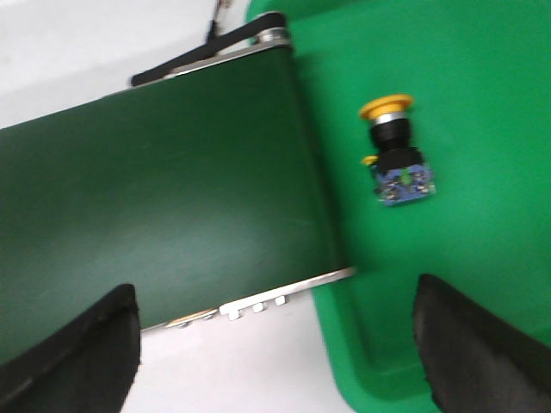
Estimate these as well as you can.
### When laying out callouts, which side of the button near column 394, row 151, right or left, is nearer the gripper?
left

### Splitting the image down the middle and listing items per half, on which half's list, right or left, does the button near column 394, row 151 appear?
right

